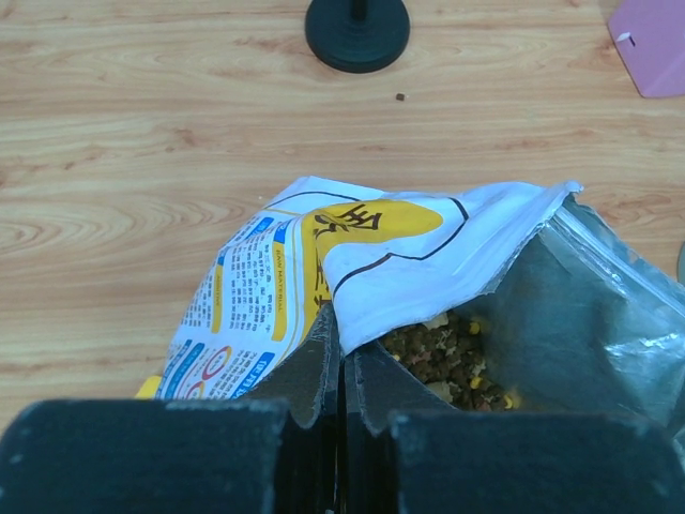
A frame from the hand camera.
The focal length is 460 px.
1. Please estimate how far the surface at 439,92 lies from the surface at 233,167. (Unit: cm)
22.1 centimeters.
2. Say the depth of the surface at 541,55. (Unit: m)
0.490 meters.
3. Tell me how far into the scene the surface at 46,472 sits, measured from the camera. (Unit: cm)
3.1 centimeters.
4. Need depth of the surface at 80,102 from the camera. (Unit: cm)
46.3 centimeters.
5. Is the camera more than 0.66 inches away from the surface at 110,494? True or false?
True.
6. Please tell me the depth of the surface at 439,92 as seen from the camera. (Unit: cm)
47.4 centimeters.
